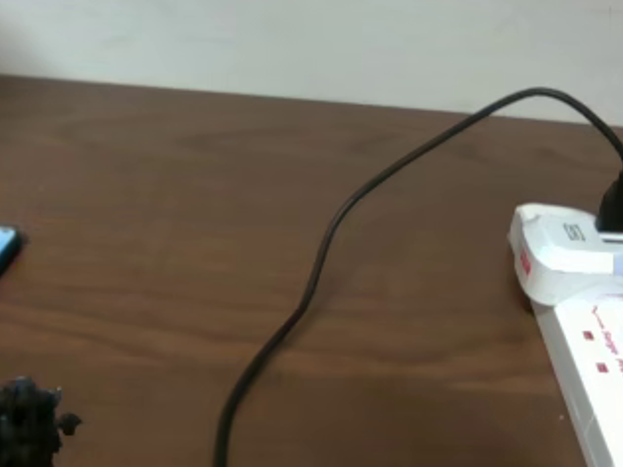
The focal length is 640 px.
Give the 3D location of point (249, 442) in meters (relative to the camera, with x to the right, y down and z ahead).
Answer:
(-0.027, 0.093, 0.292)

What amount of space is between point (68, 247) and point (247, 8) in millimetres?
282

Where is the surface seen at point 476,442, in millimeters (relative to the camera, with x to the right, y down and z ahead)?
(76, 96, 293)

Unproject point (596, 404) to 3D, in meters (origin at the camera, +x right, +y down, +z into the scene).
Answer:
(0.128, 0.077, 0.282)

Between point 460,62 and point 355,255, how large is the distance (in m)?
0.271

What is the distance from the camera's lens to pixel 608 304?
0.325 meters

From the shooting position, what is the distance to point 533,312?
0.366m

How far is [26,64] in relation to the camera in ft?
2.038

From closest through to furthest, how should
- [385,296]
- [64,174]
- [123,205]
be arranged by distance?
[385,296]
[123,205]
[64,174]

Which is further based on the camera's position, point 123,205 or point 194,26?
point 194,26

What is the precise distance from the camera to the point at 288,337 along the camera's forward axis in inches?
13.68

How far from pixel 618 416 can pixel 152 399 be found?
212 mm

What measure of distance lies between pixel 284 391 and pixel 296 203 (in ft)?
0.570

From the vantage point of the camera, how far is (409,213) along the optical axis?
0.452 metres

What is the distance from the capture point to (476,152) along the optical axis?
53.5 cm

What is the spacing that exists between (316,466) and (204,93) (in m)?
0.426

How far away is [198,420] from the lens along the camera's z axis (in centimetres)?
30.2

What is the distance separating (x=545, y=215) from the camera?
1.158 ft

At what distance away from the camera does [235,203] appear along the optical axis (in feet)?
1.504

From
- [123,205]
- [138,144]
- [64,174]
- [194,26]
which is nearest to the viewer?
[123,205]

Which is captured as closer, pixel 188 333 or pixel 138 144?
pixel 188 333

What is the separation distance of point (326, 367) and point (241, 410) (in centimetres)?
4.9

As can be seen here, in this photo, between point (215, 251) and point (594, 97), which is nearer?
point (215, 251)
